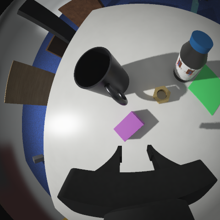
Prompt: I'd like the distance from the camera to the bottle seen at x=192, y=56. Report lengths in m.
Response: Depth: 0.078 m.

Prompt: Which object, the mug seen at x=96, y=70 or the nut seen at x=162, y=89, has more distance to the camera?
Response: The farther one is the mug.

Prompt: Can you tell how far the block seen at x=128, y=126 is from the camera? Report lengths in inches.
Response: 7.5 in or so.

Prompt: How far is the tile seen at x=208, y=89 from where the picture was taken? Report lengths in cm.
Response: I'd say 12.6 cm.

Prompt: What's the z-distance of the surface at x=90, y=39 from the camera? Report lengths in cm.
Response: I'd say 27.6 cm.

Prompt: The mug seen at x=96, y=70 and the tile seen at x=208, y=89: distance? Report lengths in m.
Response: Roughly 0.258 m.

